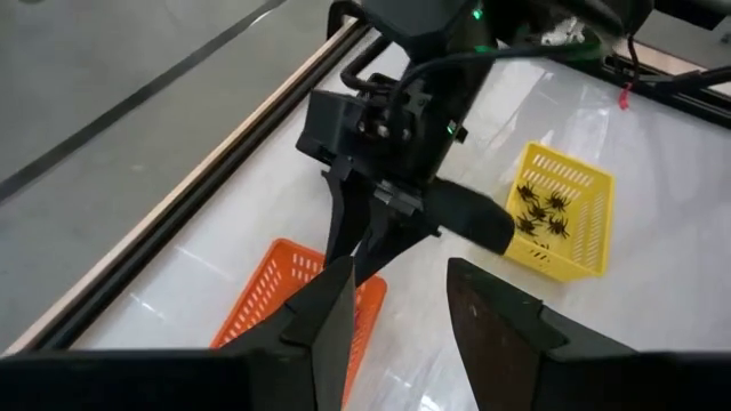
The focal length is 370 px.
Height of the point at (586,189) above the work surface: 28 mm
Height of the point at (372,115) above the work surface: 222 mm
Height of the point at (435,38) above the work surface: 264 mm
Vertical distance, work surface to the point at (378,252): 133 mm
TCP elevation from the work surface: 271 mm
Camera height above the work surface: 371 mm
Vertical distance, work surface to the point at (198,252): 0 mm
